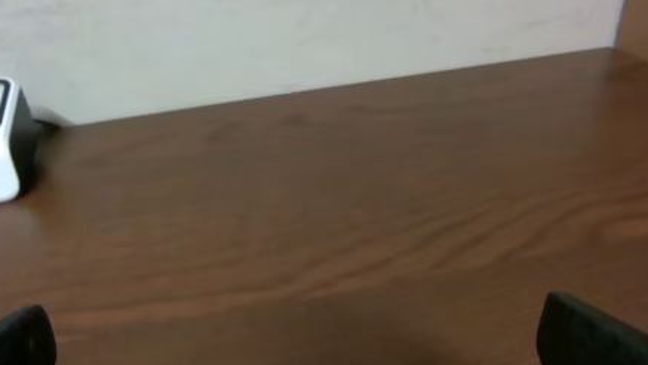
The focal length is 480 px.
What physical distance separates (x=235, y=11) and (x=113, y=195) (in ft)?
0.837

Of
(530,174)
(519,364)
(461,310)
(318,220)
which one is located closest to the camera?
(519,364)

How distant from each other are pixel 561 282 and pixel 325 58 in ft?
1.259

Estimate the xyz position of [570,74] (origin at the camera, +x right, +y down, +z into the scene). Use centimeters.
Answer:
(29.8, -13.1, 60.3)

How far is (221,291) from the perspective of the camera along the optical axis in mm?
329

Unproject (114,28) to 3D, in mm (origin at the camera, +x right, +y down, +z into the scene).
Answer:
(-239, -176, 527)

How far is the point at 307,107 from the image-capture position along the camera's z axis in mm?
572

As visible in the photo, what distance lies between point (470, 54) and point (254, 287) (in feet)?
1.499

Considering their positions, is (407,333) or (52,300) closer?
(407,333)

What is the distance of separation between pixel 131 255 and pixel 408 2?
43.4 centimetres

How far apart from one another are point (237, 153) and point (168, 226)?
0.403 ft

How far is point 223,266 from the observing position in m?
0.351

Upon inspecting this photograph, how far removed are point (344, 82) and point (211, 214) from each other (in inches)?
11.53

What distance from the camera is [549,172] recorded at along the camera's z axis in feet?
1.410

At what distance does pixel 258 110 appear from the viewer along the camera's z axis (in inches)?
22.54

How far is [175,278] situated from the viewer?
1.124ft

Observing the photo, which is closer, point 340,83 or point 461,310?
point 461,310

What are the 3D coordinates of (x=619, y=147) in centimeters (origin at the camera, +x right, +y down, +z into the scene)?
(26.9, -3.2, 46.0)

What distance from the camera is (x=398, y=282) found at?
0.329 meters

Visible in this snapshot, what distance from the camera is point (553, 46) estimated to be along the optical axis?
658 millimetres

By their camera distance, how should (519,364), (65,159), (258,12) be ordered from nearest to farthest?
(519,364)
(65,159)
(258,12)

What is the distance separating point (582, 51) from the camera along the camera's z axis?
2.190ft

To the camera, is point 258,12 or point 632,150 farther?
point 258,12
